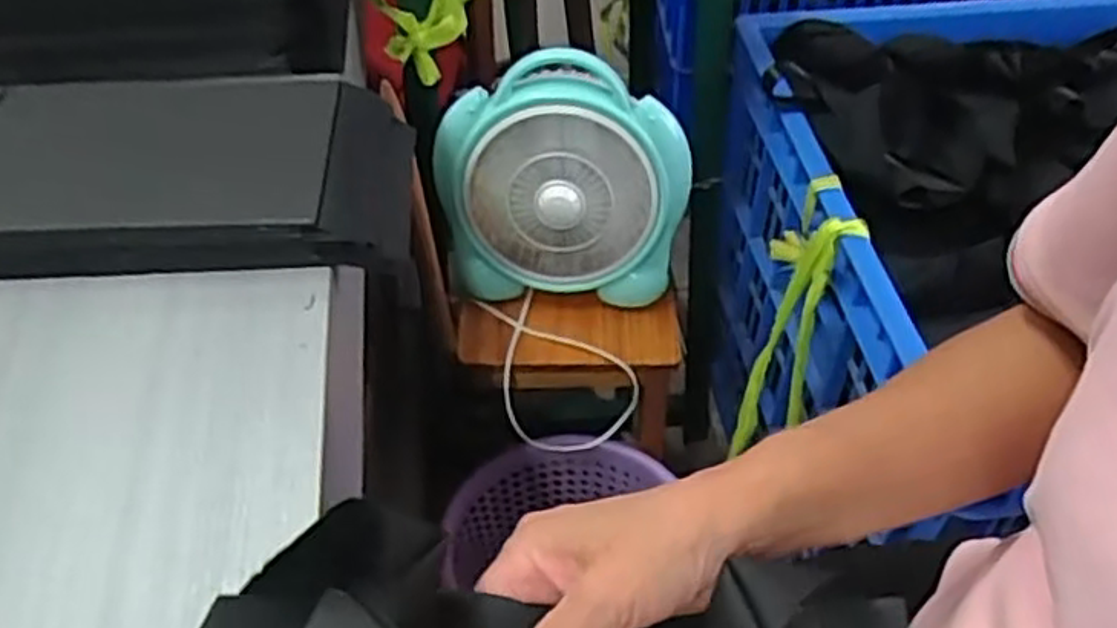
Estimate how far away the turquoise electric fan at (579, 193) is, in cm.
92.2
